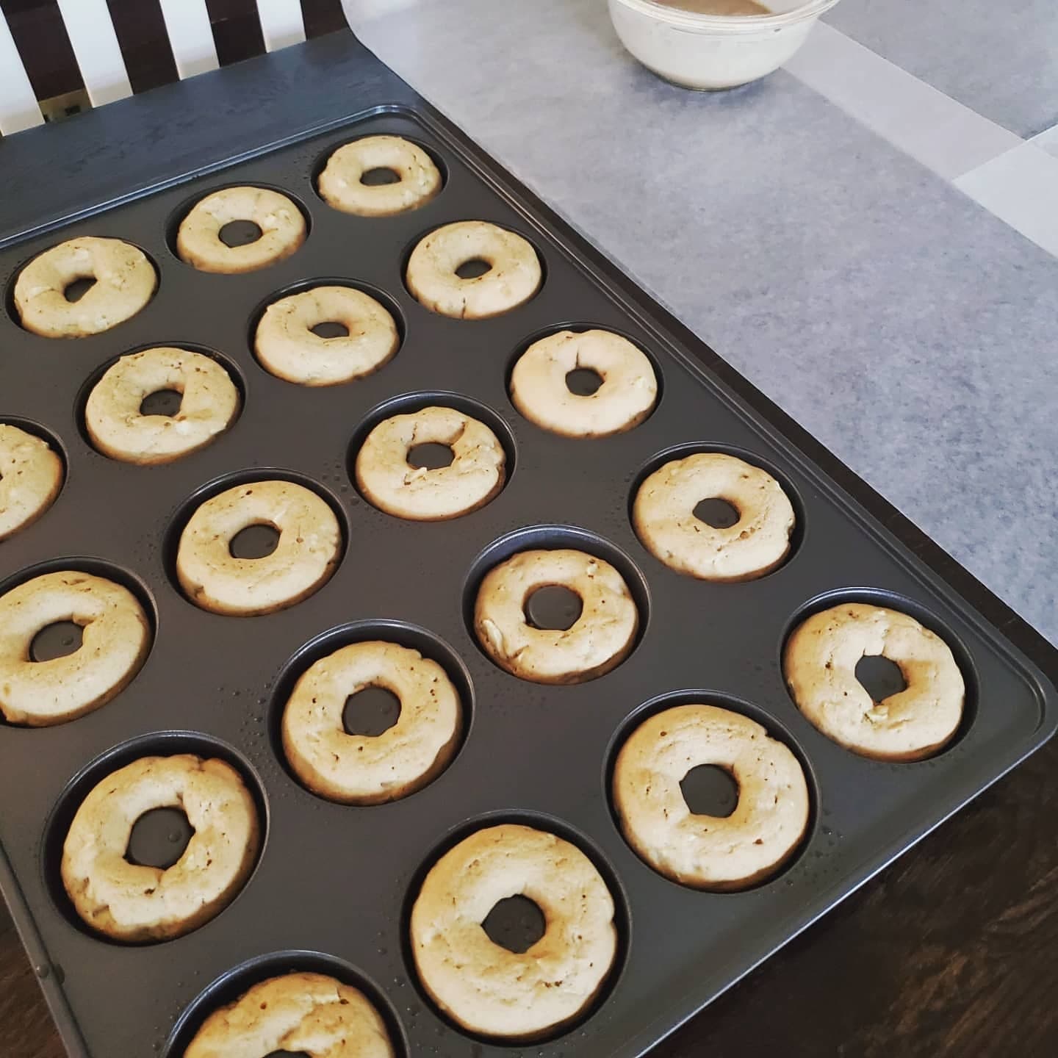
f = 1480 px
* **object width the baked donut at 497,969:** 3 in
